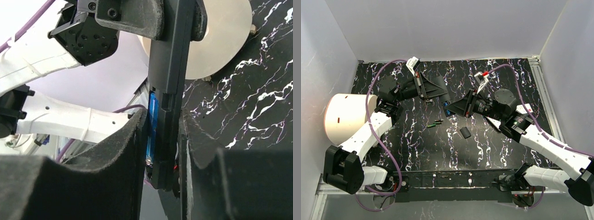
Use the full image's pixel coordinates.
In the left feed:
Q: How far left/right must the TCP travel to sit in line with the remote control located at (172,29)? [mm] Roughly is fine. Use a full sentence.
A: The left/right gap between the gripper fingers and the remote control located at (172,29) measures 6 millimetres right.
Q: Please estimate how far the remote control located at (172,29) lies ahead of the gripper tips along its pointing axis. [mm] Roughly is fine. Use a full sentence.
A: Along where the gripper points, the separation between its tips and the remote control located at (172,29) is 10 millimetres.
